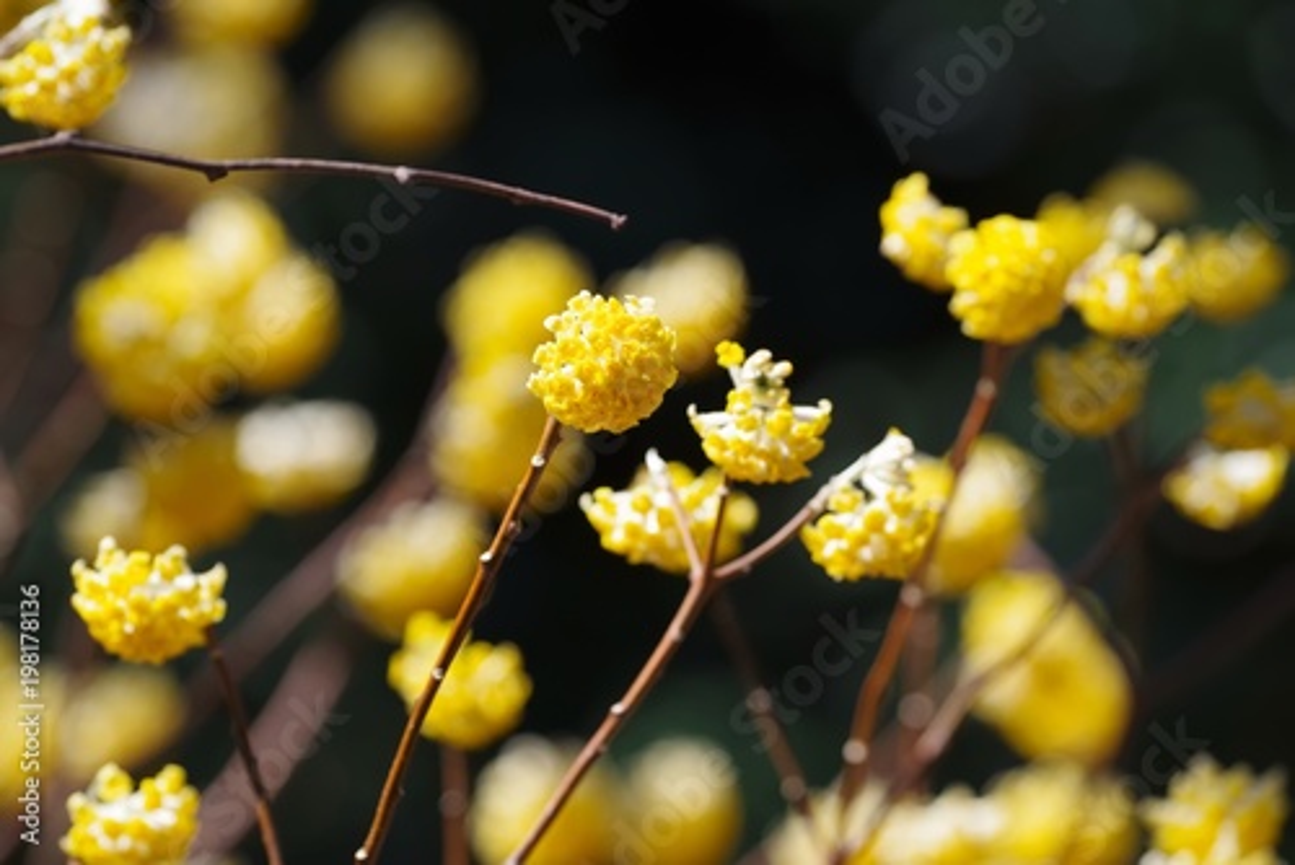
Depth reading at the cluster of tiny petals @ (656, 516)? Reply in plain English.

It's about 70.1 cm away.

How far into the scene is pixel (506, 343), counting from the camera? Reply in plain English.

95.0 cm from the camera.

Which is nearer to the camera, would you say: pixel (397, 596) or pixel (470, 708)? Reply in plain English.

Pixel (470, 708), I think.

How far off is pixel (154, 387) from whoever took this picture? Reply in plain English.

Maybe 86.2 cm.

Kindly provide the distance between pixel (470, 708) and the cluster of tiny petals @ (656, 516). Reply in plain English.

approx 8.6 cm

